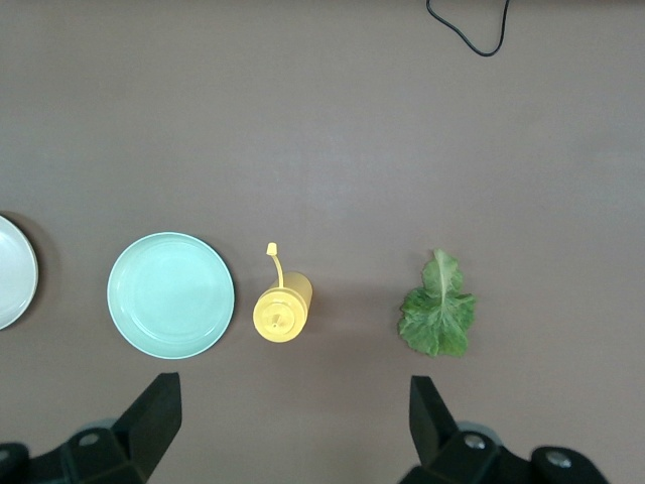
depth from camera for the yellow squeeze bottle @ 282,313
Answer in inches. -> 17.6 inches
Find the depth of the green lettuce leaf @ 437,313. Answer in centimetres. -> 60.5 centimetres
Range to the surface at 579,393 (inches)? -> 24.6 inches
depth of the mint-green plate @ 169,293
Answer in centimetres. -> 61.7 centimetres
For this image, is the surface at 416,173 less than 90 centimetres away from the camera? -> Yes
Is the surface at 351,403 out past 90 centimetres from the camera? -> No
